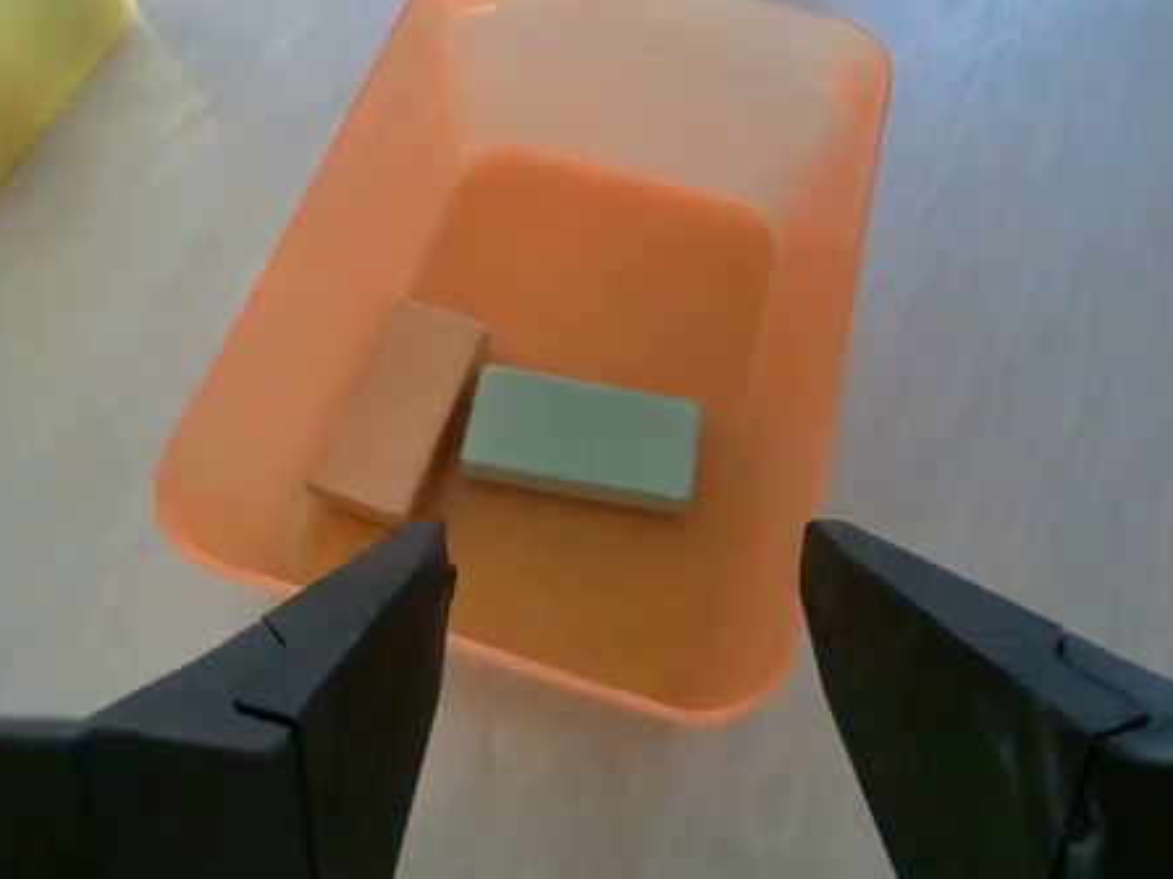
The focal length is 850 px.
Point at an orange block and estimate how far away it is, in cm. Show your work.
Position in the image: (397, 408)
Endpoints: (355, 512), (442, 312)
Size in pixels = sqrt((442 - 355)^2 + (512 - 312)^2) = 218 px
True size ≈ 6.0 cm
Distance = focal length * true size / size in pixels = 850 * 6.0 / 218 = 23.4 cm
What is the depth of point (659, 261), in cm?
26.8
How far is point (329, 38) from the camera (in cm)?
31.0
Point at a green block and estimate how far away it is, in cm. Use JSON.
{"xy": [581, 439], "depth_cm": 22.2}
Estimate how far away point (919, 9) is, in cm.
32.0
